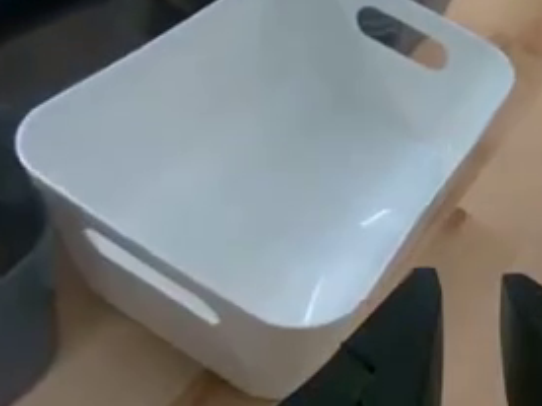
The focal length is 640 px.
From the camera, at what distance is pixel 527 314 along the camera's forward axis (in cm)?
8.3

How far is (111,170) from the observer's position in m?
0.306

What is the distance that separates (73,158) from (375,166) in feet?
0.536

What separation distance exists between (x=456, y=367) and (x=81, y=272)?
0.167m

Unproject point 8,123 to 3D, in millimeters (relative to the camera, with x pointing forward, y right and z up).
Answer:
(266, -95, 30)

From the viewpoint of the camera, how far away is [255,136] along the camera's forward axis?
1.220 feet

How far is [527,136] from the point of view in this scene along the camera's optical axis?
1.299 ft

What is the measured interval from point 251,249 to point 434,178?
0.113 meters

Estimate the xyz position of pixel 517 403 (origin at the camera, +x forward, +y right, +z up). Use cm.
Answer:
(8.8, 3.5, -2.9)

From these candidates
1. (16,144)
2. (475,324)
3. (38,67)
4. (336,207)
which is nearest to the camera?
(16,144)

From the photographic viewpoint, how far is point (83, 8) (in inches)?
16.92

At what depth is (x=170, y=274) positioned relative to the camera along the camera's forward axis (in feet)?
0.750

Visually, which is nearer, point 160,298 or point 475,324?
point 160,298

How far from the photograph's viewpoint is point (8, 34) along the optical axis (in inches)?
15.97

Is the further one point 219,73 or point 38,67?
point 38,67

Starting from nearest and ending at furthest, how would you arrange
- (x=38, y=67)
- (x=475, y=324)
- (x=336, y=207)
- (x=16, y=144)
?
(x=16, y=144) → (x=475, y=324) → (x=336, y=207) → (x=38, y=67)

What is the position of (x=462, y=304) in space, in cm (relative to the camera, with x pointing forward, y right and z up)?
(30.9, 9.5, -5.1)

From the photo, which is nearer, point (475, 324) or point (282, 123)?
point (475, 324)

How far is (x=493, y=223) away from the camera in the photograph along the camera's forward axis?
1.136 feet

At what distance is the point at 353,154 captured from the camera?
37.2 cm

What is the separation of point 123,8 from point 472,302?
0.287 meters

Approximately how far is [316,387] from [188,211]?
0.885 feet

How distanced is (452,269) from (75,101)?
191 millimetres
